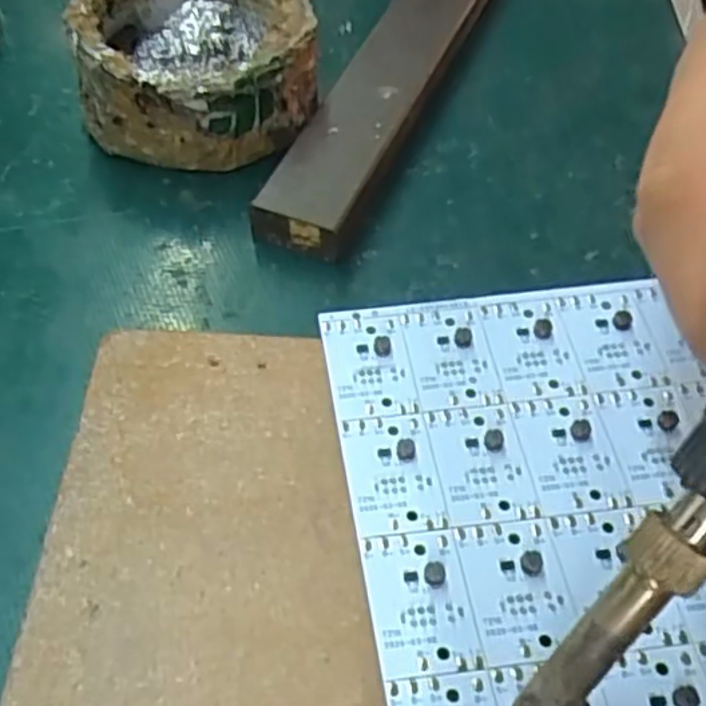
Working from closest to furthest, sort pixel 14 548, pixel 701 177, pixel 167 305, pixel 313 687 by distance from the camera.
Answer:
pixel 701 177 < pixel 313 687 < pixel 14 548 < pixel 167 305

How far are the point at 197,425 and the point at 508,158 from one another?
0.500ft

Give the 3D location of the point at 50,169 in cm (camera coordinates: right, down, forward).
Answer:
(-10.7, -6.5, 27.4)

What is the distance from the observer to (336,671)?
0.568 feet

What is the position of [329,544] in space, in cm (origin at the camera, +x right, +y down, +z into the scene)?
(-0.6, 4.5, 19.0)

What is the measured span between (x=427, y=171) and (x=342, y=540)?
14.5 centimetres

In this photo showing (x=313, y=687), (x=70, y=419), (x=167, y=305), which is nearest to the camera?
(x=313, y=687)

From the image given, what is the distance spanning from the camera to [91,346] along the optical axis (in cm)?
23.1

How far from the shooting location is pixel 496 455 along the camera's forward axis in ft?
0.638

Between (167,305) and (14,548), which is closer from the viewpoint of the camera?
(14,548)

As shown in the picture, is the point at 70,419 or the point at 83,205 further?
the point at 83,205

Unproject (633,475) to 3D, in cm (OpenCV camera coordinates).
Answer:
(6.4, 2.8, 19.4)

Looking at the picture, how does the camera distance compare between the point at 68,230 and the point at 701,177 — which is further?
the point at 68,230

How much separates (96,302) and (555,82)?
19.6 cm

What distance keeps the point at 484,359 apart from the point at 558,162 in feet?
0.360

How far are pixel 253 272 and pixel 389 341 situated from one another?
0.062 metres

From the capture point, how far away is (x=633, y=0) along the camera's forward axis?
348 millimetres

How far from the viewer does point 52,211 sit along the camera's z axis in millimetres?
262

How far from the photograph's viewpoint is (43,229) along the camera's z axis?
257mm

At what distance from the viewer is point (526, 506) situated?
188mm

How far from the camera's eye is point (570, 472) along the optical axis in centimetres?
19.3

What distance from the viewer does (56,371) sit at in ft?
0.736

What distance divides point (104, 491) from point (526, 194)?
0.560 feet
